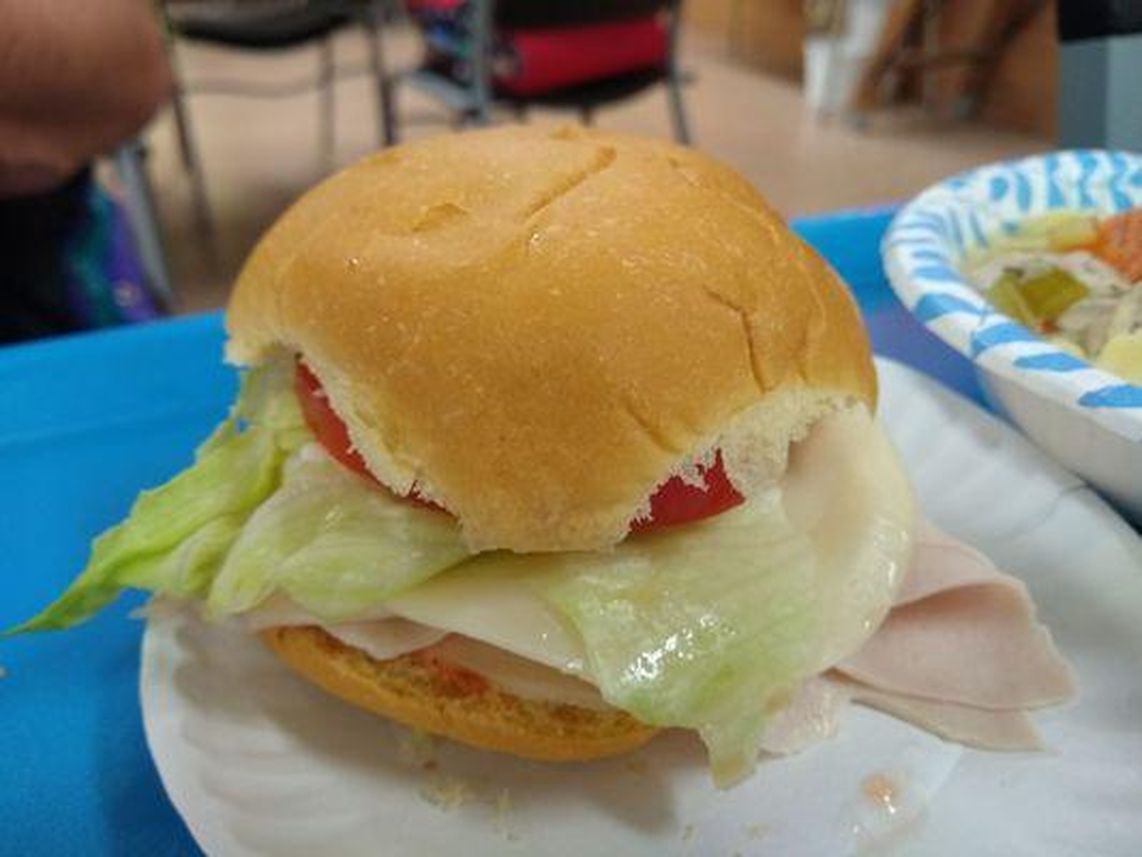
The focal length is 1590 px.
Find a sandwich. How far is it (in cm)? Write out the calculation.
Location: (571, 470)
Edge pixels: (228, 358), (1059, 658)
Apparent size = sqrt((1059 - 228)^2 + (658 - 358)^2) = 883 px
Physical size ≈ 13.9 cm
Distance = focal length * physical size / apparent size = 1590 * 13.9 / 883 = 25.0 cm
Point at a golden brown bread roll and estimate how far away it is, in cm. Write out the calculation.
Location: (549, 326)
Edge pixels: (234, 294), (870, 365)
Apparent size = sqrt((870 - 234)^2 + (365 - 294)^2) = 640 px
Physical size ≈ 9.8 cm
Distance = focal length * physical size / apparent size = 1590 * 9.8 / 640 = 24.3 cm
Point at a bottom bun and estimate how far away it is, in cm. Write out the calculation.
Location: (455, 699)
Edge pixels: (262, 639), (639, 746)
Apparent size = sqrt((639 - 262)^2 + (746 - 639)^2) = 392 px
Physical size ≈ 6.3 cm
Distance = focal length * physical size / apparent size = 1590 * 6.3 / 392 = 25.6 cm
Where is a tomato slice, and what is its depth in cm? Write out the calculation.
Location: (663, 502)
Edge pixels: (307, 421), (740, 502)
Apparent size = sqrt((740 - 307)^2 + (502 - 421)^2) = 441 px
Physical size ≈ 6.9 cm
Distance = focal length * physical size / apparent size = 1590 * 6.9 / 441 = 24.9 cm
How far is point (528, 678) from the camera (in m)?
0.25
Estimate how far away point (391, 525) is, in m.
0.25
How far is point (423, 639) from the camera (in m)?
0.26
